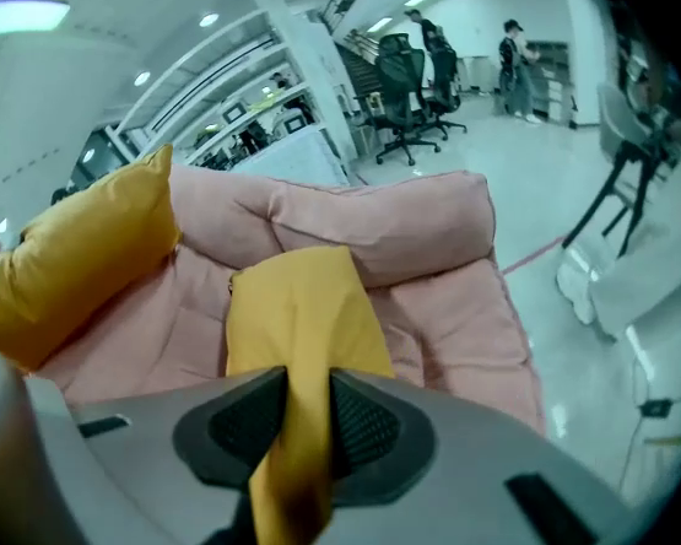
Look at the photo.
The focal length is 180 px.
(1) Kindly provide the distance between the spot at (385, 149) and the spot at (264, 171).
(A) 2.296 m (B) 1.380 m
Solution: B
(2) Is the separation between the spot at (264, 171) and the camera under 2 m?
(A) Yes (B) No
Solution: A
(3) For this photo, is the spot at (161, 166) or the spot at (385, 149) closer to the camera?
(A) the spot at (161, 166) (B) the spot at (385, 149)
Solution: A
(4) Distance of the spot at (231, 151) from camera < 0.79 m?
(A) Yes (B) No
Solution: B
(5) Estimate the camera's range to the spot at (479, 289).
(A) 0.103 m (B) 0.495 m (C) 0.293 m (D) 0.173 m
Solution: C
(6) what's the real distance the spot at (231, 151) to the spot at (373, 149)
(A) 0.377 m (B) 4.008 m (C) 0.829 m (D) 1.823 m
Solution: D
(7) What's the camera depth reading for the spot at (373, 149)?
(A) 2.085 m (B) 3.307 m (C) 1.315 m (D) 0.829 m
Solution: A
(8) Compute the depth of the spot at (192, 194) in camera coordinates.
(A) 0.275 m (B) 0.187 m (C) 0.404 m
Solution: A
